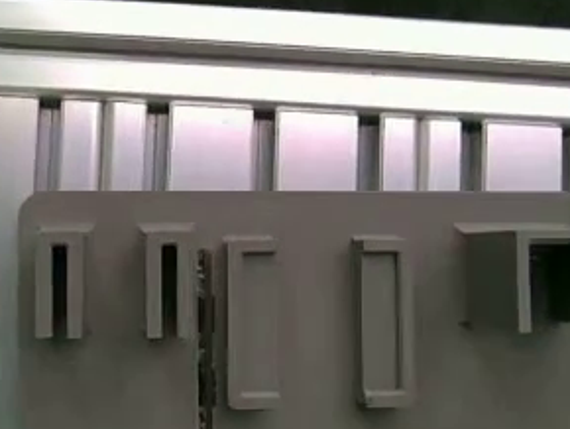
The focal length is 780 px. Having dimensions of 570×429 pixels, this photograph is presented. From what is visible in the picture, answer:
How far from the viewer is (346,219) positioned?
0.287m

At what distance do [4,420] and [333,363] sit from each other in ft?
0.387

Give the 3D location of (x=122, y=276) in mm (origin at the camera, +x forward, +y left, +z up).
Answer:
(269, 57, -22)

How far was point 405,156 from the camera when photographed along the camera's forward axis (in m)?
0.301

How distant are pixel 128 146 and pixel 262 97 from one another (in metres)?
0.053

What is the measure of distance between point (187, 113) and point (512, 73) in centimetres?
12.9

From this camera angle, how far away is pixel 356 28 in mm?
297

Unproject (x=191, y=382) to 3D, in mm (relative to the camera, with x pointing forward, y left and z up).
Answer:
(273, 33, -59)

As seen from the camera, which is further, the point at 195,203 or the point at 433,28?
the point at 433,28

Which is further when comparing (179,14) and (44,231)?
(179,14)

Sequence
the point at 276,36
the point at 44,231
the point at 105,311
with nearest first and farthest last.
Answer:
the point at 44,231 < the point at 105,311 < the point at 276,36

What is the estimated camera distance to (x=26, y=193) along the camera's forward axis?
268 mm

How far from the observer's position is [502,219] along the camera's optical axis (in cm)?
30.1

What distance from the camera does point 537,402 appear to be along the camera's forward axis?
300 millimetres

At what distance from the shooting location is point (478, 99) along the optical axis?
30.7cm

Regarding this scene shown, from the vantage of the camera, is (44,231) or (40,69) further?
(40,69)

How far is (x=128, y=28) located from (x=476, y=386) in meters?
0.181

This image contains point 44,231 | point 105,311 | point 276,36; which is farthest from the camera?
point 276,36

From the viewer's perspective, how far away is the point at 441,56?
0.996ft

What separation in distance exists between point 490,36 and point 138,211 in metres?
0.149

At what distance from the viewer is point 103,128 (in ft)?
0.911

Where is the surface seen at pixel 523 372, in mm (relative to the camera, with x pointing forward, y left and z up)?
(300, -85, -57)

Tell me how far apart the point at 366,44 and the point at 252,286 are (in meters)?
0.101
